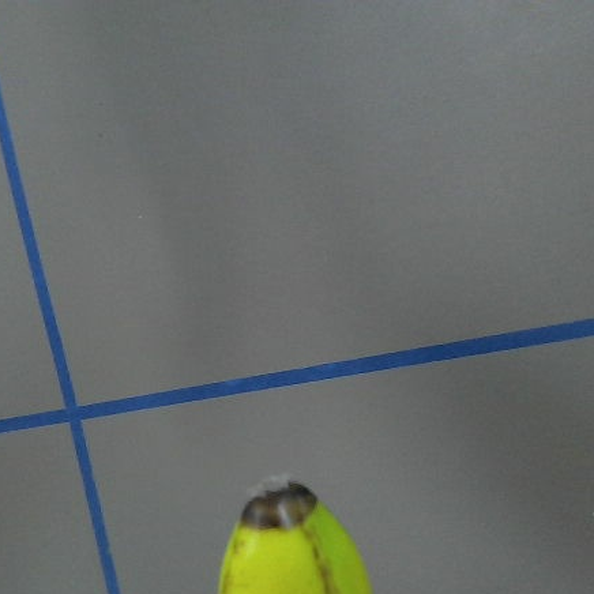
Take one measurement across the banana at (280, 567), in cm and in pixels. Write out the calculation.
Actual span ≈ 3.2 cm
Endpoints: (222, 567), (364, 567)
Span in pixels = 364 − 222 = 142 px
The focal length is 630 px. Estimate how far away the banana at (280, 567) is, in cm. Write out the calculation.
Depth = focal length × actual span / span in pixels = 630 × 3.2 / 142 = 14.2 cm
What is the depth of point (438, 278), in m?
0.377
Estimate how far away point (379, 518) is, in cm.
40.0
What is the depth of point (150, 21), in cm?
41.2
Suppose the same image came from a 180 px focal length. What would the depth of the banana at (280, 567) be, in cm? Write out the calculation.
Depth = focal length × actual span / span in pixels = 180 × 3.2 / 142 = 4.1 cm
